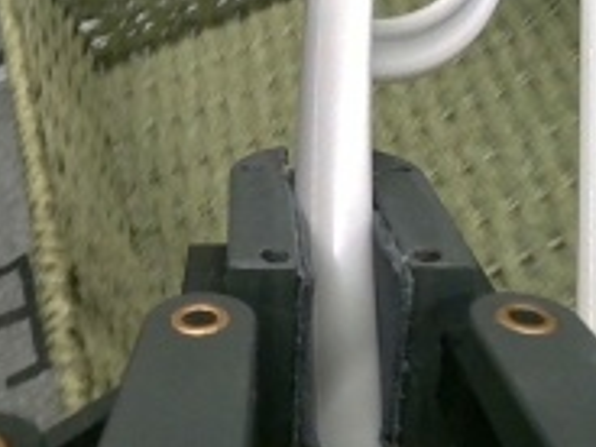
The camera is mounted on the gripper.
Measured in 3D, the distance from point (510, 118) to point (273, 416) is 24 cm.
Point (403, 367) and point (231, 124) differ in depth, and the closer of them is point (403, 367).
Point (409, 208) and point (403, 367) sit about 2 cm from each other.
